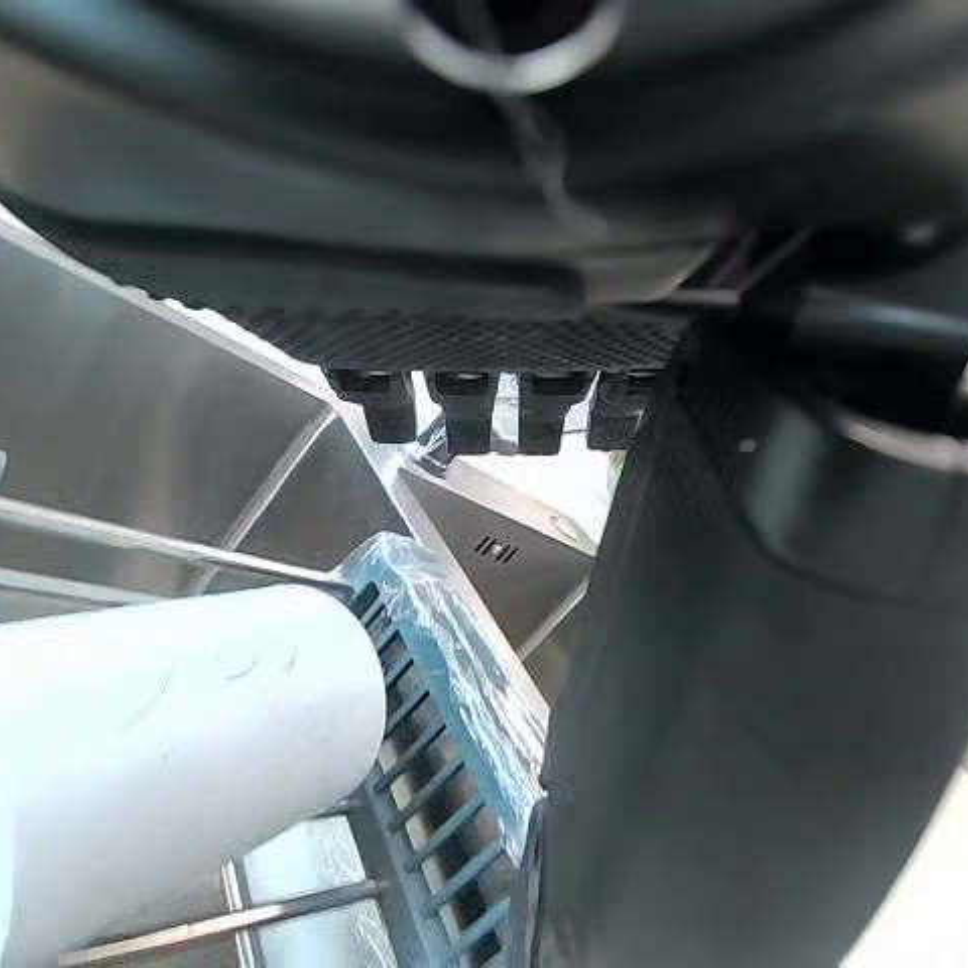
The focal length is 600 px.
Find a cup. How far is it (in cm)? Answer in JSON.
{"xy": [93, 755], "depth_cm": 12.2}
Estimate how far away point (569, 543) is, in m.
0.614
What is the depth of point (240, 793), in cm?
14.6
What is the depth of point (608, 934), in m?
0.069
